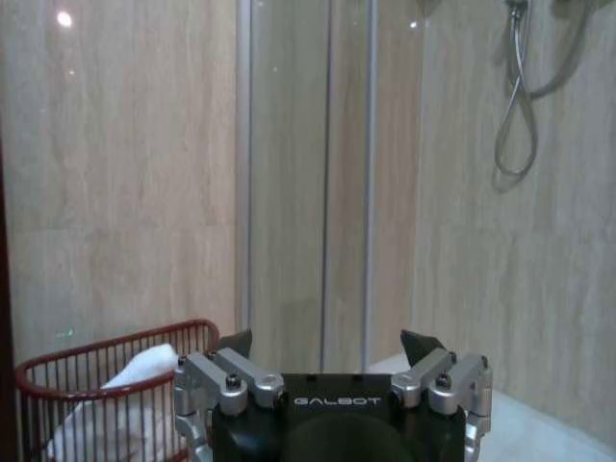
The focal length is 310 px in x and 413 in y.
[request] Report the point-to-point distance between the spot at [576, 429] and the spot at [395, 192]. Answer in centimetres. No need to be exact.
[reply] Straight line: 83 centimetres.
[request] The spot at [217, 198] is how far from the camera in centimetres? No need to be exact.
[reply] Depth: 89 centimetres.
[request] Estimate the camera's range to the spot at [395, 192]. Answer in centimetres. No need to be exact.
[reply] Depth: 132 centimetres.
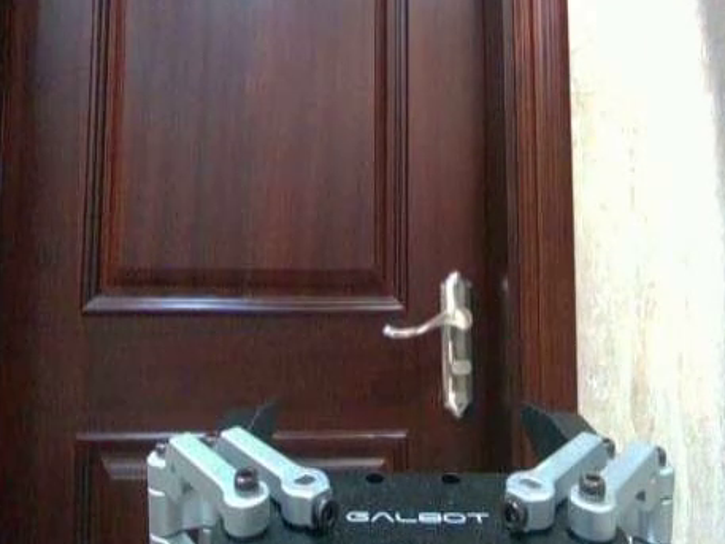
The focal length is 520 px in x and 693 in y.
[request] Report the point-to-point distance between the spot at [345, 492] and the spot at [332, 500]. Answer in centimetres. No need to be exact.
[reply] Straight line: 1 centimetre.
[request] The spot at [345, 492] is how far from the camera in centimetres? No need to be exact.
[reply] Depth: 14 centimetres.
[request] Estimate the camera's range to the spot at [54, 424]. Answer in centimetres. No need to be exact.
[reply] Depth: 70 centimetres.
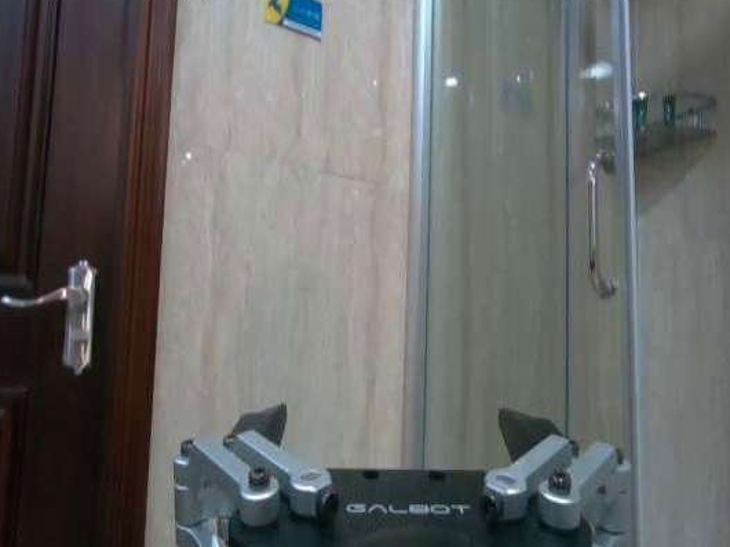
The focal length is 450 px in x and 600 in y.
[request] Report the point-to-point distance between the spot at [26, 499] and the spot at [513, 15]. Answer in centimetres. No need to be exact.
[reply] Straight line: 106 centimetres.
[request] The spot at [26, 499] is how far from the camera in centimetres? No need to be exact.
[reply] Depth: 75 centimetres.
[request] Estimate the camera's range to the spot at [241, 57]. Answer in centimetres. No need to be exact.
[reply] Depth: 86 centimetres.
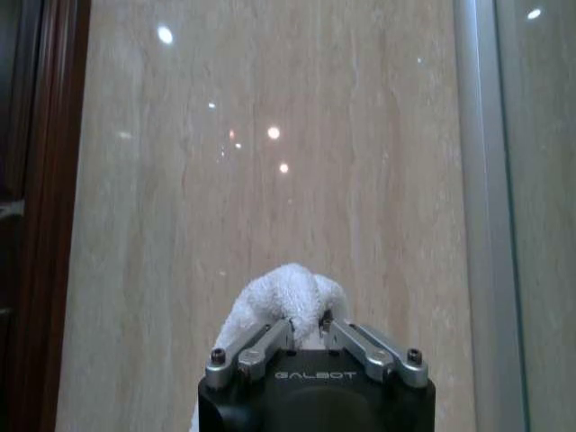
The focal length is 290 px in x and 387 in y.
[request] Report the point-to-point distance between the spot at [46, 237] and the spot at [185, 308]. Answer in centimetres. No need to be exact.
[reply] Straight line: 19 centimetres.
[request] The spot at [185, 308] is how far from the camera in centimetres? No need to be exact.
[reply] Depth: 36 centimetres.
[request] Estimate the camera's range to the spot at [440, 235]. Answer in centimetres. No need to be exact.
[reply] Depth: 34 centimetres.
